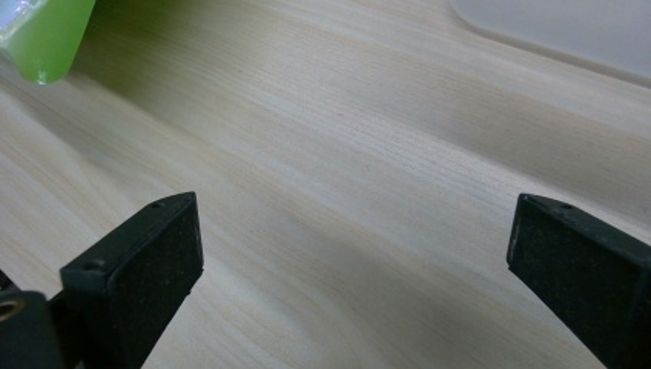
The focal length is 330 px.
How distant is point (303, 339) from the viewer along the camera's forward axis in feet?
0.420

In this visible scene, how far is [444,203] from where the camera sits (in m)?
0.132

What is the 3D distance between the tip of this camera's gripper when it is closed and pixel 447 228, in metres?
0.043

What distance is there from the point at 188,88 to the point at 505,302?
179 mm

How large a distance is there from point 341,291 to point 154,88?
151mm

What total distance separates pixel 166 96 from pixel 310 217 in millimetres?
110

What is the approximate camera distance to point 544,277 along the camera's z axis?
0.269 ft

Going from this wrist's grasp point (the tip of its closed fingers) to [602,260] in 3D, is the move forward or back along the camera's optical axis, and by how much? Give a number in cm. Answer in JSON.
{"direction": "back", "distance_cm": 4.6}

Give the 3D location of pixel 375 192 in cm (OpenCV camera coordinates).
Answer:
(2.1, 0.4, 14.0)

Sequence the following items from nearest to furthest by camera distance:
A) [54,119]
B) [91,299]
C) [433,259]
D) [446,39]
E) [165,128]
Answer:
[91,299] → [433,259] → [446,39] → [165,128] → [54,119]

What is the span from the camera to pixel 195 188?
16.0cm

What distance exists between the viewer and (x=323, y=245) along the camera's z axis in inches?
5.42

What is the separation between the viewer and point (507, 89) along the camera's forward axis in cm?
14.1

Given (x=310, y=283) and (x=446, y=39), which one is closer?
(x=310, y=283)

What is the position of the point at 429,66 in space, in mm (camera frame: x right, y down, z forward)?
(48, -54, 153)

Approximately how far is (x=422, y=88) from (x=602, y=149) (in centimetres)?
7.2

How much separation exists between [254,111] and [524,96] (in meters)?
0.122

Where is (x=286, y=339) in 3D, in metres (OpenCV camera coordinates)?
(-0.015, 0.060, 0.129)

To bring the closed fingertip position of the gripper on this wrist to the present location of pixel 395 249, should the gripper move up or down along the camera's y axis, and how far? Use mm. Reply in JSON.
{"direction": "down", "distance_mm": 19}

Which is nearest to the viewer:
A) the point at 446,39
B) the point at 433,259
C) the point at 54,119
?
the point at 433,259

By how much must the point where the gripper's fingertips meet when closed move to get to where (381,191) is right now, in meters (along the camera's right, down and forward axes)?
(0.015, -0.004, 0.027)

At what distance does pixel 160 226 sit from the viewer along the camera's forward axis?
7.4cm

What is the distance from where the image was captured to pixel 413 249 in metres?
0.129

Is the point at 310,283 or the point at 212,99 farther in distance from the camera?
the point at 212,99

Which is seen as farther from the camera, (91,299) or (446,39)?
(446,39)

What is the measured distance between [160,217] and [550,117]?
14.5 centimetres

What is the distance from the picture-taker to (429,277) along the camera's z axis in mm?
125
